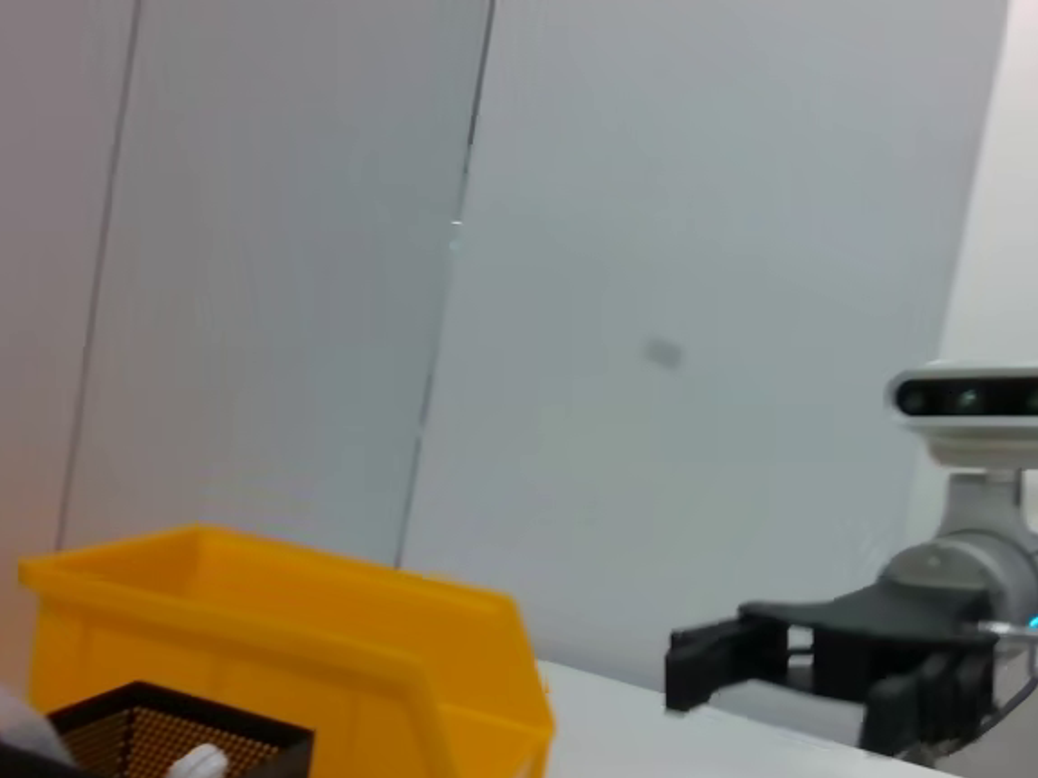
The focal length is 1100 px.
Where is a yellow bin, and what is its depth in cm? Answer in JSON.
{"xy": [407, 668], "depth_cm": 42.5}
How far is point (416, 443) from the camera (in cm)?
94.8
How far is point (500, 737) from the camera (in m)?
0.546
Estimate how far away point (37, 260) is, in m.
0.522
